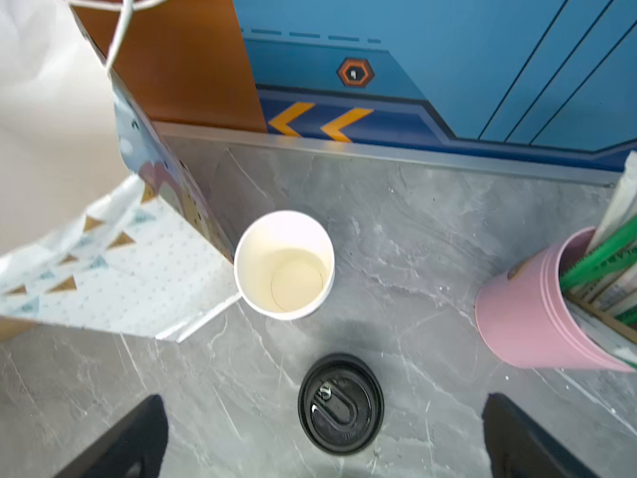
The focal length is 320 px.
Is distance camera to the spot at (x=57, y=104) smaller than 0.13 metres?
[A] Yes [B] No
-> [B] No
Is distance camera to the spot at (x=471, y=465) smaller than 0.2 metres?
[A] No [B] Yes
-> [A] No
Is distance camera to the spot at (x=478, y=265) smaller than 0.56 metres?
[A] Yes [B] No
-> [A] Yes
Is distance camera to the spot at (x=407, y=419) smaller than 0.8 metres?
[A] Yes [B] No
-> [A] Yes
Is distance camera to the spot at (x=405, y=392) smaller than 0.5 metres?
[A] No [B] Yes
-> [B] Yes
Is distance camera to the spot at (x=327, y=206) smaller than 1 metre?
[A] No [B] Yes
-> [B] Yes
